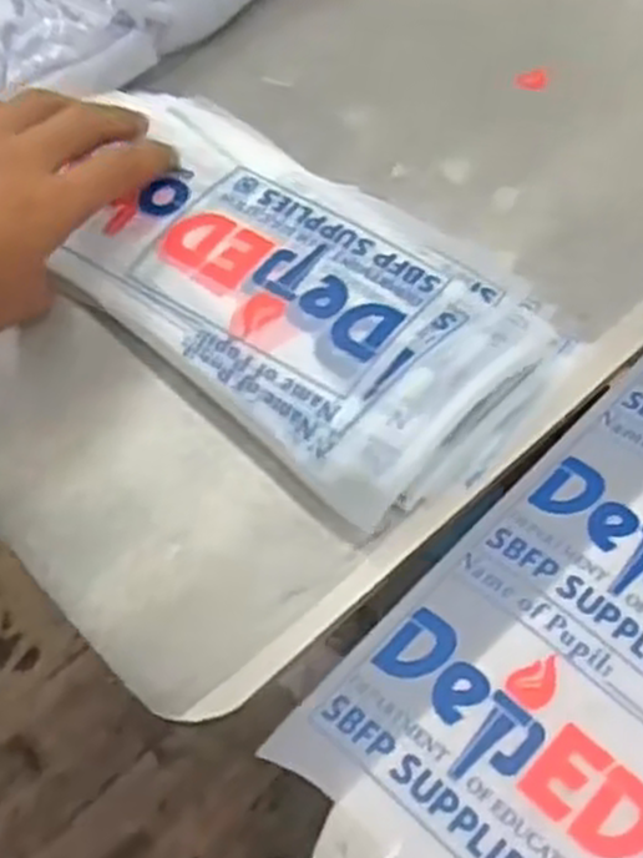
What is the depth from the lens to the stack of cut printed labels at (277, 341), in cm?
47.4
